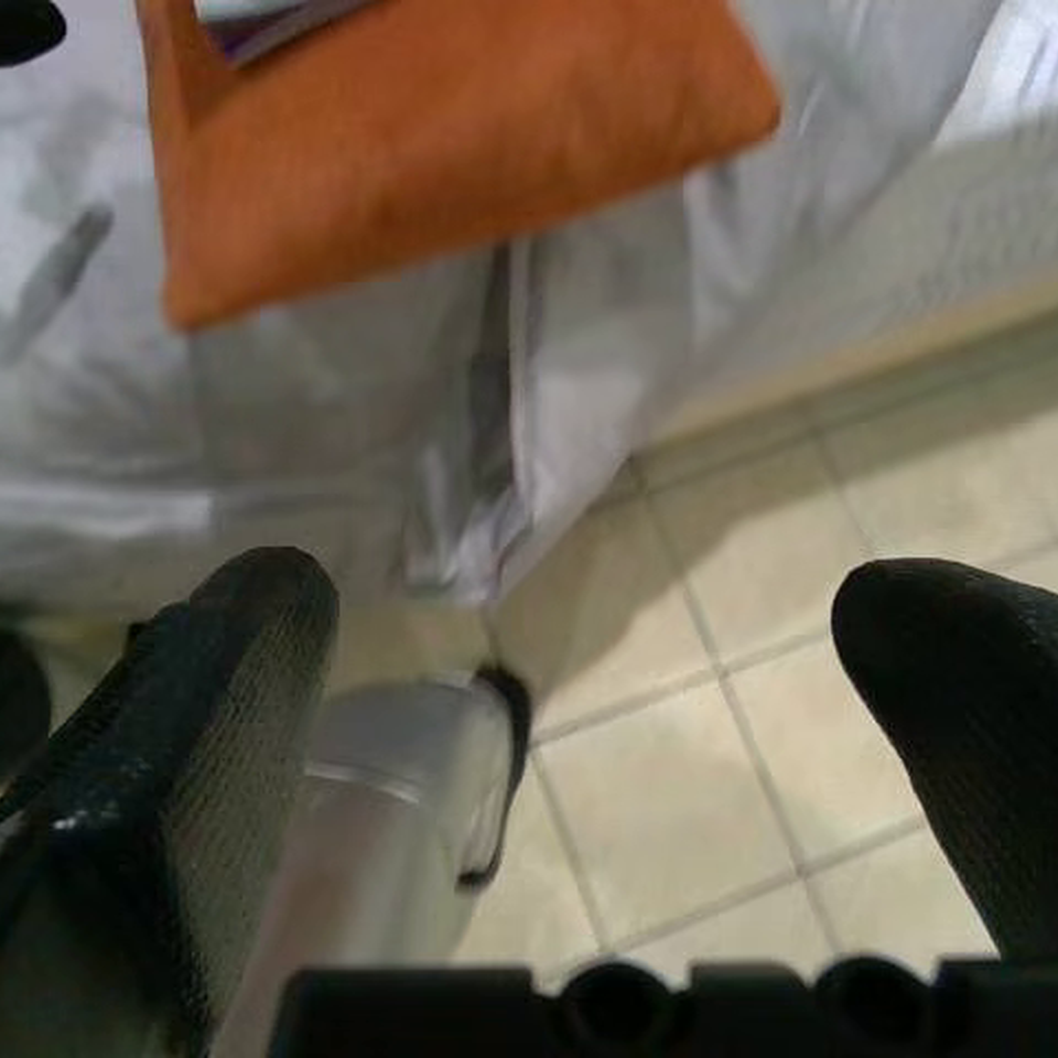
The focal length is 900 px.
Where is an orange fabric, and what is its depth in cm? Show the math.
Pixel: (417, 131)
Edge pixels: (158, 164), (779, 108)
Size in pixels = √((779 - 158)² + (164 - 108)²) = 624 px
Real size ≈ 22.6 cm
Distance = focal length · real size / size in pixels = 900 · 22.6 / 624 = 32.6 cm
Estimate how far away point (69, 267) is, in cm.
39.5
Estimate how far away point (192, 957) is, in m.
0.066
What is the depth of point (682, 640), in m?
0.807
